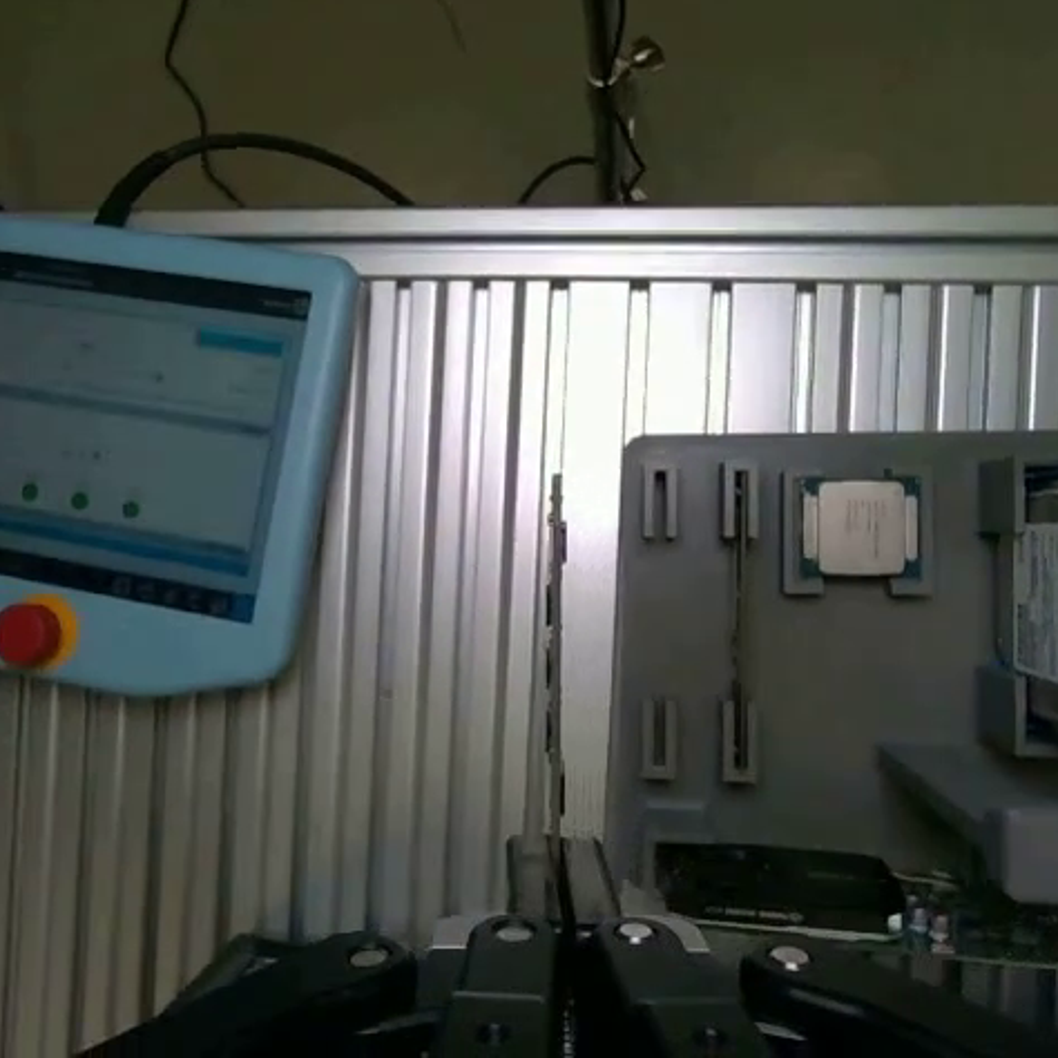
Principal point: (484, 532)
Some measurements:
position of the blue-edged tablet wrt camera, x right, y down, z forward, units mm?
(-215, -51, 440)

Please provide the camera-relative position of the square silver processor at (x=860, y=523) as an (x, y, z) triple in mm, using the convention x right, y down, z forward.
(171, -4, 399)

